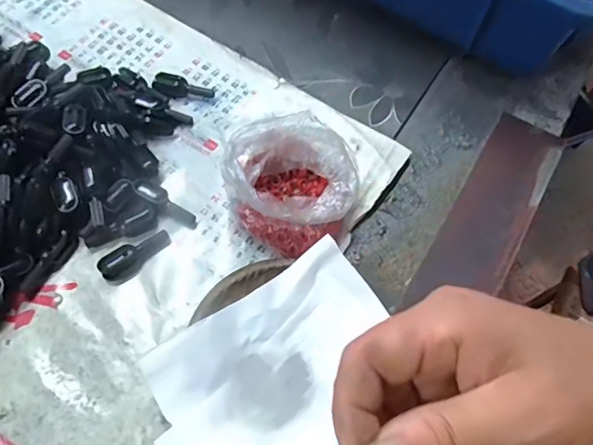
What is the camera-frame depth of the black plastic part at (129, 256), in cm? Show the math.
Edges: (102, 276), (168, 235)
Real size across the line of sight ≈ 4.6 cm
Apparent size = sqrt((168 - 102)^2 + (276 - 235)^2) = 78 px
Focal length ≈ 500 px
Distance = focal length * real size / apparent size = 500 * 4.6 / 78 = 29.5 cm
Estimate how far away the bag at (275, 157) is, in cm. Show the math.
Edges: (296, 113), (295, 258)
Real size across the line of sight ≈ 8.9 cm
Apparent size = sqrt((296 - 295)^2 + (258 - 113)^2) = 145 px
Distance = focal length * real size / apparent size = 500 * 8.9 / 145 = 30.7 cm
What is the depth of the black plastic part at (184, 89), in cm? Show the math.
Edges: (152, 81), (214, 96)
Real size across the line of sight ≈ 4.5 cm
Apparent size = sqrt((214 - 152)^2 + (96 - 81)^2) = 64 px
Distance = focal length * real size / apparent size = 500 * 4.5 / 64 = 35.2 cm
